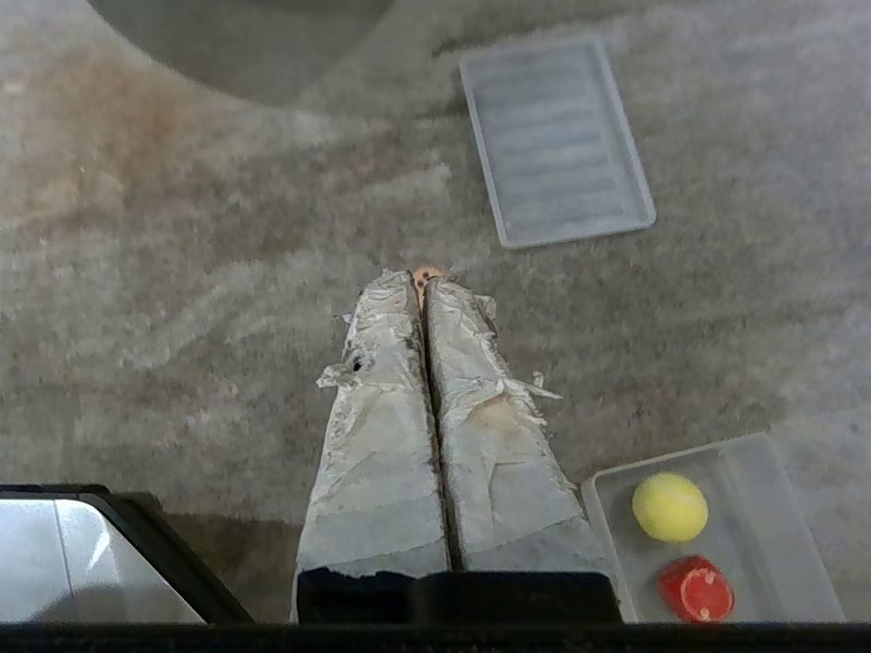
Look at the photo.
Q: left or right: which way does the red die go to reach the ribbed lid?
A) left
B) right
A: A
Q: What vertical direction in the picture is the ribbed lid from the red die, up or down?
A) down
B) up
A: B
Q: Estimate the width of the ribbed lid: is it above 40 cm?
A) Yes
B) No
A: B
